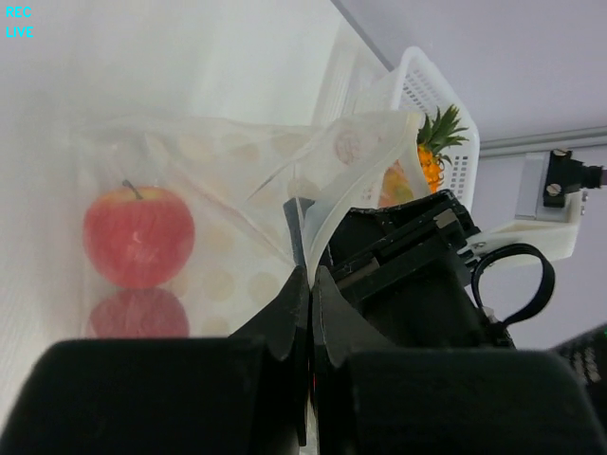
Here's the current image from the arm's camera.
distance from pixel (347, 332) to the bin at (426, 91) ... 0.550 m
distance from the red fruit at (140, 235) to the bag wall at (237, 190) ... 0.112 m
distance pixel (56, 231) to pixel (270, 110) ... 0.264 m
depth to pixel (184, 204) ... 0.365 m
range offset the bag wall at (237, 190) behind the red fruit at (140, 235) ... 0.071 m
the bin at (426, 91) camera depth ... 0.552 m
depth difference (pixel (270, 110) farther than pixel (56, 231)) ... 0.152 m
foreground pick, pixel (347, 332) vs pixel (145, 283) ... pixel (347, 332)
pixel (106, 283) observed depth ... 0.322 m
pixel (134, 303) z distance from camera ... 0.333 m
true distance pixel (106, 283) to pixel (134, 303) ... 0.030 m
